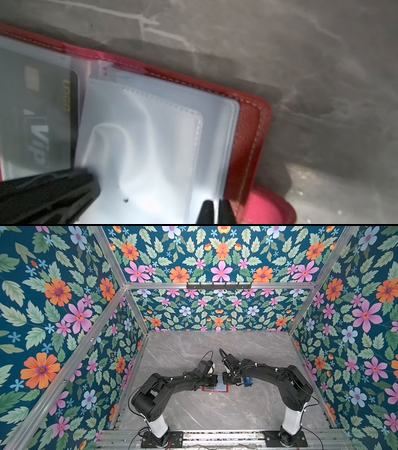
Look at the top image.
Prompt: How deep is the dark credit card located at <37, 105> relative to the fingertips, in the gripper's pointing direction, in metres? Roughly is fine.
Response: The dark credit card located at <37, 105>: 0.03 m.

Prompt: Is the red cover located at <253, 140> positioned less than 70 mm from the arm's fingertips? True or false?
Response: true

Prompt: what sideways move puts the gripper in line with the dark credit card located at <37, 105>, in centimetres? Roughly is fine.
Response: Probably 9 cm left.

